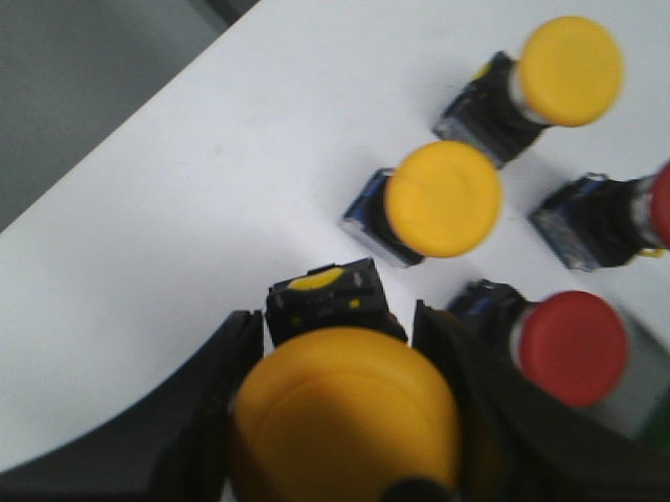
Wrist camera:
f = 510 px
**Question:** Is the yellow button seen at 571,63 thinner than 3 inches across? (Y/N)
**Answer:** Y

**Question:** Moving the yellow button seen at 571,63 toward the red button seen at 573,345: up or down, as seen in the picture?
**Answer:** down

